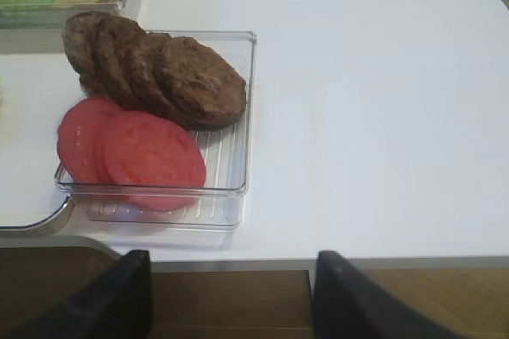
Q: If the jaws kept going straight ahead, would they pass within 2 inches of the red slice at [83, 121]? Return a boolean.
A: False
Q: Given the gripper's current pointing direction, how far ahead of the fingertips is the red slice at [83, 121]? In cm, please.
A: 20.3
